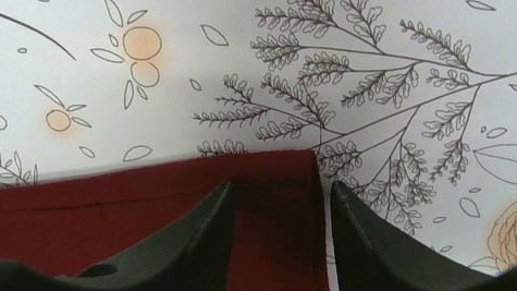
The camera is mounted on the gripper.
What's the straight-line gap from fingertip to the maroon cloth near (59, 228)?
3.4 inches
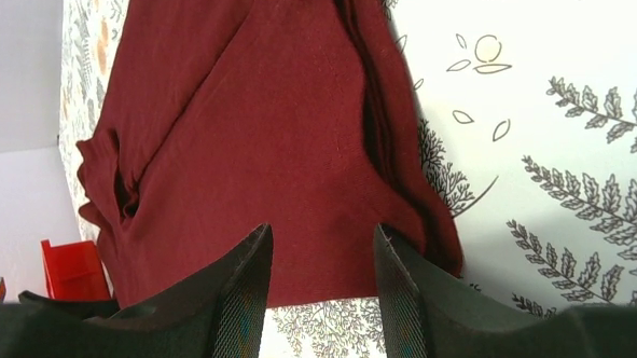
What's the straight-line gap from fingertip to the maroon cloth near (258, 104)?
3.0 inches
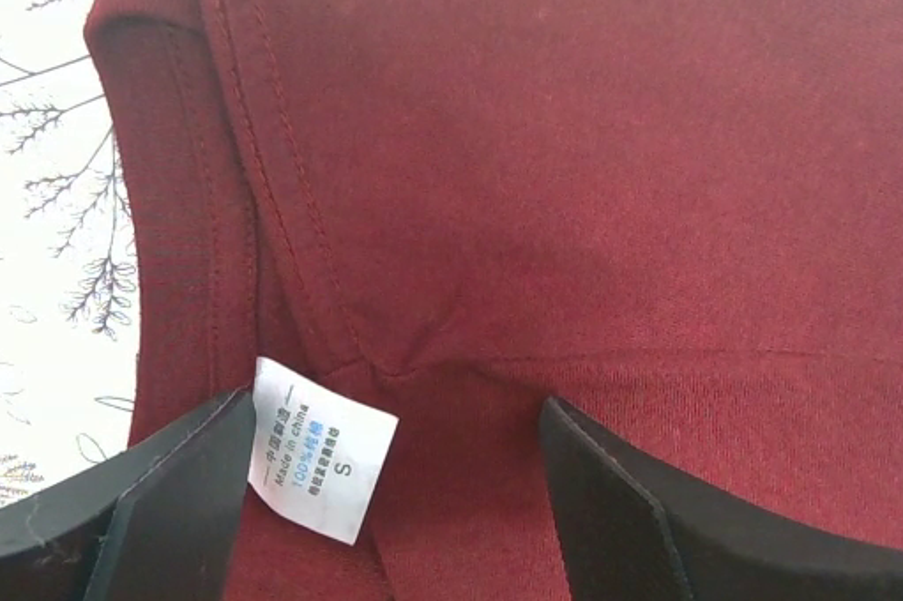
What's the straight-line gap from fingertip to the white label?
0.6 inches
